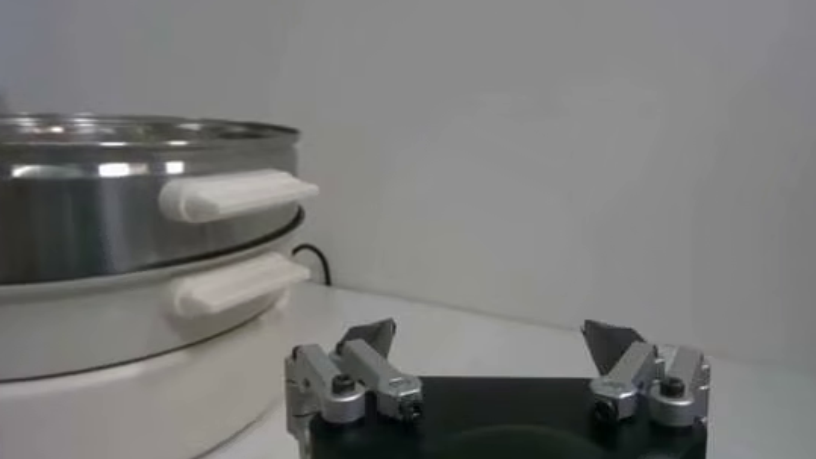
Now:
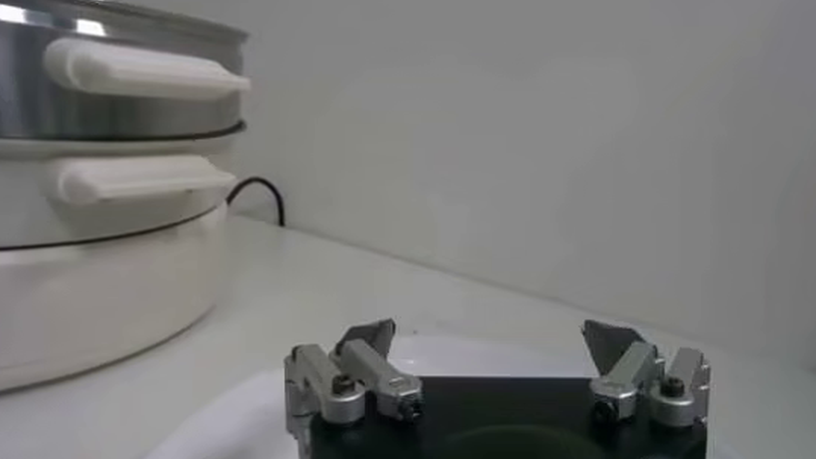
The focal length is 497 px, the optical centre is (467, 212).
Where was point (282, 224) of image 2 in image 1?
[329, 284]
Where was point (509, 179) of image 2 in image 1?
[540, 225]
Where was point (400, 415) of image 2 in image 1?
on the gripper
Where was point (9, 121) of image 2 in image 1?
[135, 257]
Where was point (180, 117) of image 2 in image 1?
[259, 223]
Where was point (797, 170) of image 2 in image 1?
[813, 196]
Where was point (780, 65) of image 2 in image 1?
[785, 101]
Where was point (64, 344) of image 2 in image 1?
[180, 436]
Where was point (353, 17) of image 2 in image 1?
[379, 88]
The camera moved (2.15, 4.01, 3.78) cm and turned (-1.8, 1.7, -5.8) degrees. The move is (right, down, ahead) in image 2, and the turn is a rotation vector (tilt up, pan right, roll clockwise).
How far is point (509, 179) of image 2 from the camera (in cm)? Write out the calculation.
Same point in image 1: (540, 225)
Lens distortion: small
Without the rotation = (540, 225) rotated by (1.8, -1.7, 5.8) degrees = (524, 216)
Parallax in y = 216 − 179 = 37 px
Pixels from centre = 216 − 212 = 4 px
Depth = (focal length × move down − pixels from centre × move ahead) / parallax = (497 × 4.01 − 4 × 3.78) / 37 = (1992.97 − 15.12) / 37 = 1977.85 / 37 = 53.5 cm
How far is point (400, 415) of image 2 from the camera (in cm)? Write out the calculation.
Same point in image 1: it moves with the camera, so can't triangulate
Depth ≈ 14.3 cm
